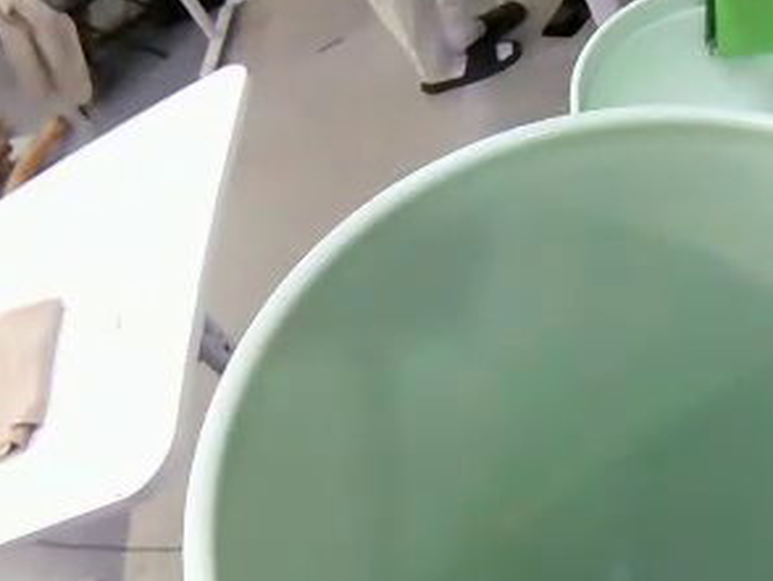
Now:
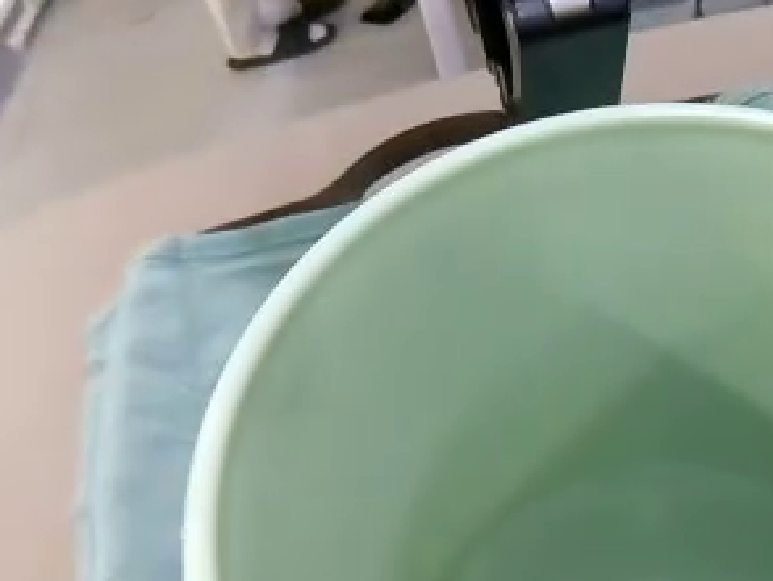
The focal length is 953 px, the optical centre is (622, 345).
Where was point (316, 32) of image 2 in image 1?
[503, 51]
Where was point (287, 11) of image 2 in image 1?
[472, 34]
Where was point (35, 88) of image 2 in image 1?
hidden
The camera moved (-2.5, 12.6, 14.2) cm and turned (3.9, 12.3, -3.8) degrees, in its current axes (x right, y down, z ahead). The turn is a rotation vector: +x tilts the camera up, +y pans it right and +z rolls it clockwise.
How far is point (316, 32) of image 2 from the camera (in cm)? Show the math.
In image 1: (503, 51)
Lens distortion: too large to triangulate
Depth ≈ 214.7 cm
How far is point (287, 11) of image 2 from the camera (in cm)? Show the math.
In image 1: (472, 34)
Lens distortion: too large to triangulate
Depth ≈ 215.8 cm
